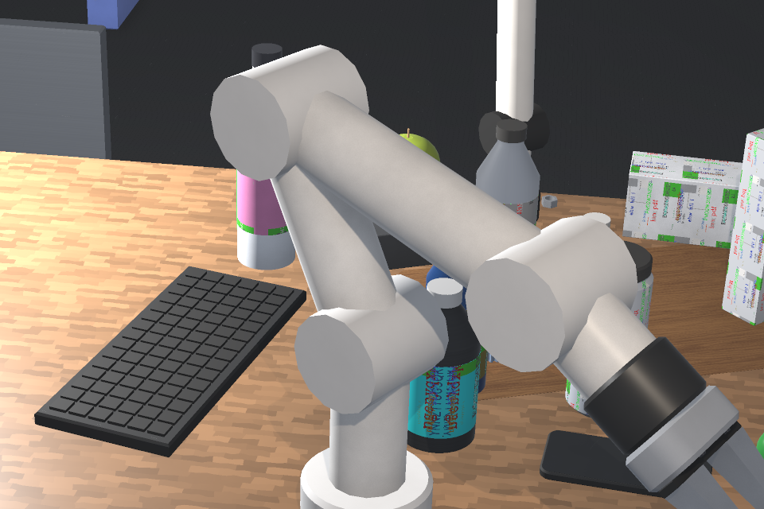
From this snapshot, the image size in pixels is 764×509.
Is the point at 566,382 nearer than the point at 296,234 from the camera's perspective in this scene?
No

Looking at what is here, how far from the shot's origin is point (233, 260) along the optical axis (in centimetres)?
176.0

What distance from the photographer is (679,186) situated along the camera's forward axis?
1800 mm

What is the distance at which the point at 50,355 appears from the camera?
1577 millimetres

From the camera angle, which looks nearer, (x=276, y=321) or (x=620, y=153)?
(x=276, y=321)

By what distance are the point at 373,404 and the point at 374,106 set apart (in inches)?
102.80

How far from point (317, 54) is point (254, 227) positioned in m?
0.470

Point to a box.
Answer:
(681, 200)

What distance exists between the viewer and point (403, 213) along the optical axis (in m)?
1.183

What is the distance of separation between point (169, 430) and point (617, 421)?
0.478 meters

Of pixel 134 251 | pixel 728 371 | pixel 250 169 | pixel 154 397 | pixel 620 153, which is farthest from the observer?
pixel 620 153

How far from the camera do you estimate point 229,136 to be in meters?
1.265

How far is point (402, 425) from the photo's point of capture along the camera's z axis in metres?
1.319

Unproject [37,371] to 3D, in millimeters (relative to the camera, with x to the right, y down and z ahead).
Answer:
(-316, 108, 1551)

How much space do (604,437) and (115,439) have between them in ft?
1.384

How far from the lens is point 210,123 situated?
3.743 m

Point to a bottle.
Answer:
(447,382)

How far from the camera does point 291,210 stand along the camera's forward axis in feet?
4.157

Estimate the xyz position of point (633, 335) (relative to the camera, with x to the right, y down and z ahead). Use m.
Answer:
(0.166, 0.053, 1.116)
